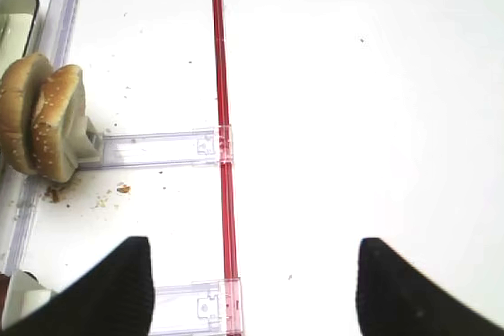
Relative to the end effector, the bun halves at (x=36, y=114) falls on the left.
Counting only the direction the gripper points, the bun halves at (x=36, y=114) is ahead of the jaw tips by 6.3 inches.
